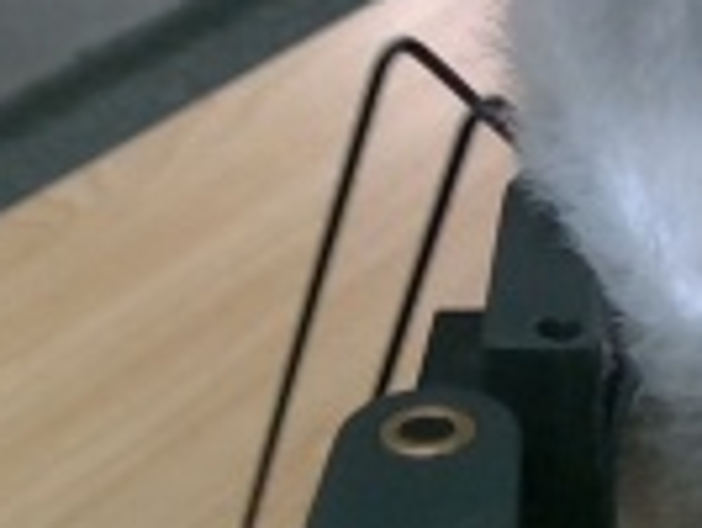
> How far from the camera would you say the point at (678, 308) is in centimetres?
8.3
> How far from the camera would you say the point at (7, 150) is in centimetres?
142.5
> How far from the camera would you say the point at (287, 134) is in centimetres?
48.4
